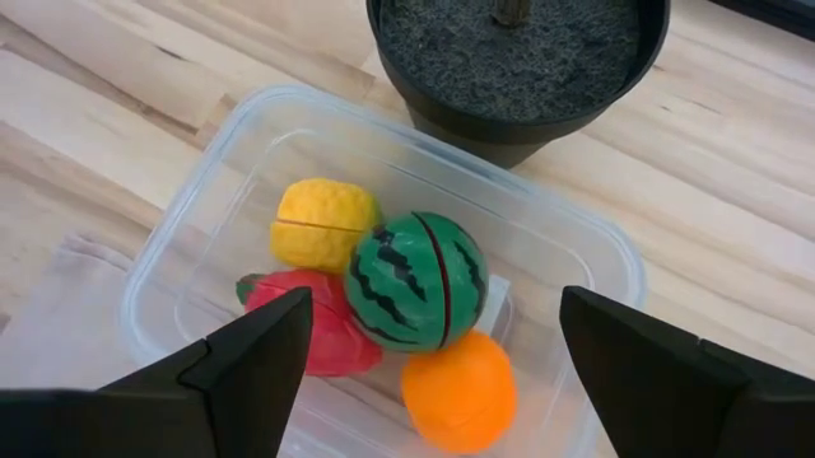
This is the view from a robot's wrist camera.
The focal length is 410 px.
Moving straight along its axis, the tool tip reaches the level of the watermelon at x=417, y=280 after 1.7 inches.
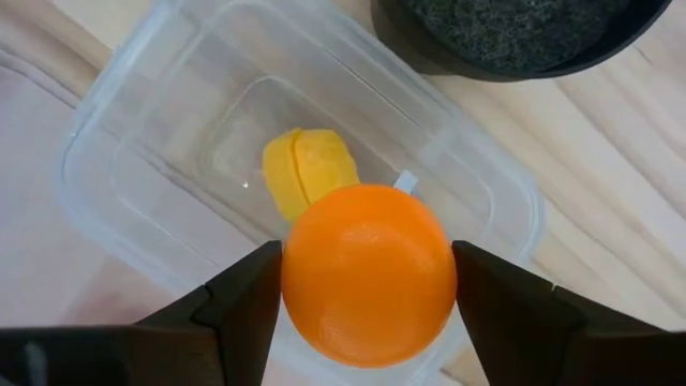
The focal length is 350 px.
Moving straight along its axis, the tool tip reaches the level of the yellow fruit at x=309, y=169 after 2.6 inches.
